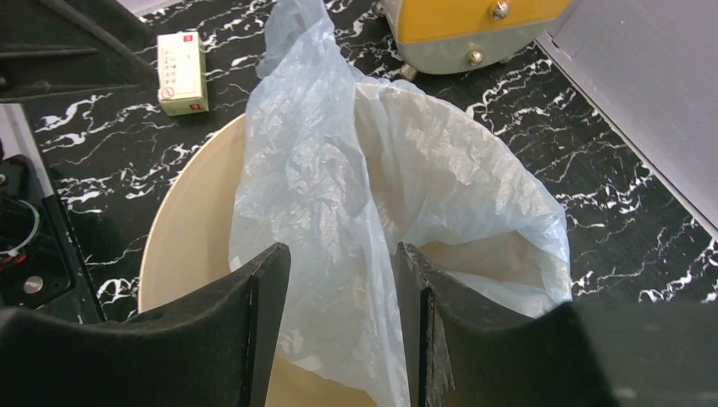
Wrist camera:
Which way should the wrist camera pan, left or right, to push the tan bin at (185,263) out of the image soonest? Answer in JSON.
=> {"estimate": "right"}
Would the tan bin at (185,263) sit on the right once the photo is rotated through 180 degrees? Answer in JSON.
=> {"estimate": "yes"}
